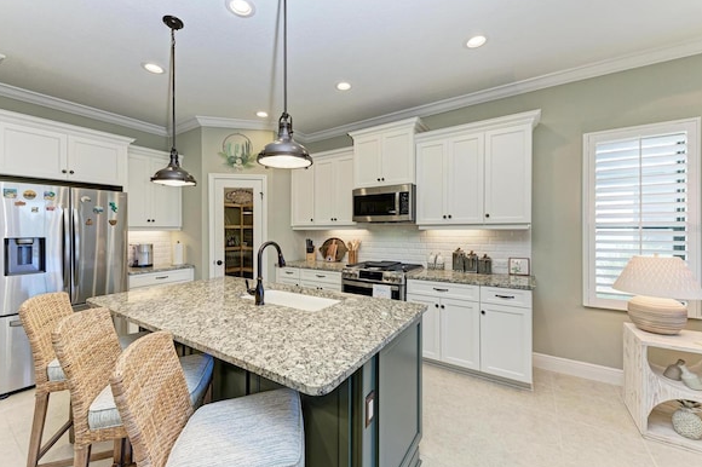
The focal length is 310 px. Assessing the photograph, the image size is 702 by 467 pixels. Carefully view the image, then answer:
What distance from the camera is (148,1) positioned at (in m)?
1.95

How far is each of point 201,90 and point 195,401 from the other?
3.05m

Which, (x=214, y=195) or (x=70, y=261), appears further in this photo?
(x=214, y=195)

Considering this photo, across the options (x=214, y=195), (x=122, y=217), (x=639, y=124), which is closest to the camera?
(x=639, y=124)

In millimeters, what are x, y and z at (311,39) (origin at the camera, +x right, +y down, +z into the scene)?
(-316, -1531, 2366)

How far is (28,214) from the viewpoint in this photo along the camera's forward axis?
2631 mm

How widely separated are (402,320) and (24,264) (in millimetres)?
3366

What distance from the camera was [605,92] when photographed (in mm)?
2856

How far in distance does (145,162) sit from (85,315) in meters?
3.19

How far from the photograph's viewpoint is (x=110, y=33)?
2.25 meters

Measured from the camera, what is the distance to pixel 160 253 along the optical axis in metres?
4.37

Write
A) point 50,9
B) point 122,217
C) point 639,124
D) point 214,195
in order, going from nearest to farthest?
point 50,9
point 639,124
point 122,217
point 214,195

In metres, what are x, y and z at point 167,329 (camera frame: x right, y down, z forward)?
(-0.88, 0.46, 1.45)

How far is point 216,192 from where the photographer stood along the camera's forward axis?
4.09 m

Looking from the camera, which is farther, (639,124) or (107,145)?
(107,145)

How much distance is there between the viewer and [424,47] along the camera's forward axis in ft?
8.23

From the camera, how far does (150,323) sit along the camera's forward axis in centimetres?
156

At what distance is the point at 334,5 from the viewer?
79.2 inches

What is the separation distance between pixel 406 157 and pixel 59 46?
327 centimetres

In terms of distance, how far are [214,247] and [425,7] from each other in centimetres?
355

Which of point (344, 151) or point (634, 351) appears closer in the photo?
point (634, 351)

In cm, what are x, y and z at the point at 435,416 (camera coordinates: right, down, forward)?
(63, 139, 238)

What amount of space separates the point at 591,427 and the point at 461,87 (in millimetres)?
3121
